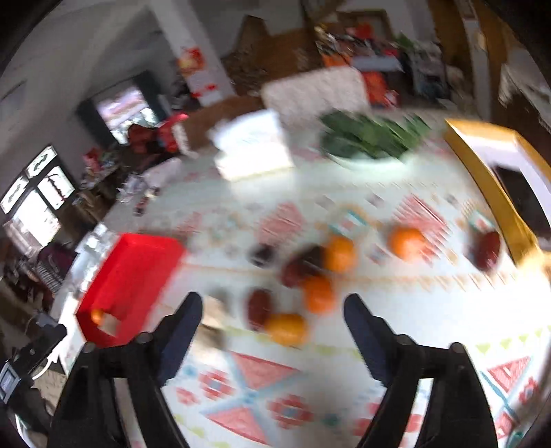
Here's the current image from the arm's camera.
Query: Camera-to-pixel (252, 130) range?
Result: Pixel (252, 130) sits about 360 mm away.
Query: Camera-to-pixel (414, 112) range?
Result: Pixel (414, 112) sits about 397 mm away.
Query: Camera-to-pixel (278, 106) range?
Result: Pixel (278, 106) sits about 725 mm away.
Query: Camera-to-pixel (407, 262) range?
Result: Pixel (407, 262) sits about 180 mm away.
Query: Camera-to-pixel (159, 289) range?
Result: Pixel (159, 289) sits about 261 mm away.
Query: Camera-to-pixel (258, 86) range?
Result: Pixel (258, 86) sits about 2887 mm away.
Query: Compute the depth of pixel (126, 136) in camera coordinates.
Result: It's 2650 mm away.
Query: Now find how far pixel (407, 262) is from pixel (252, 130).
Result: 337 mm or so.
